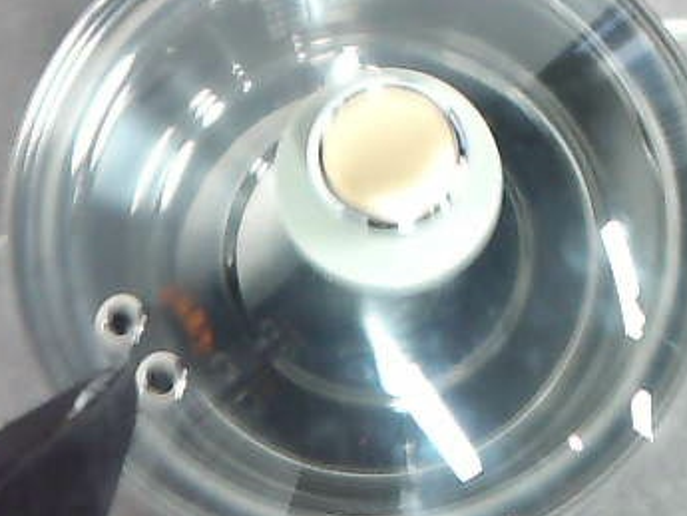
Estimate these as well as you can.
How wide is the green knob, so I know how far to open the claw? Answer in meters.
0.07 metres
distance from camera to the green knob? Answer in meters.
0.26 metres
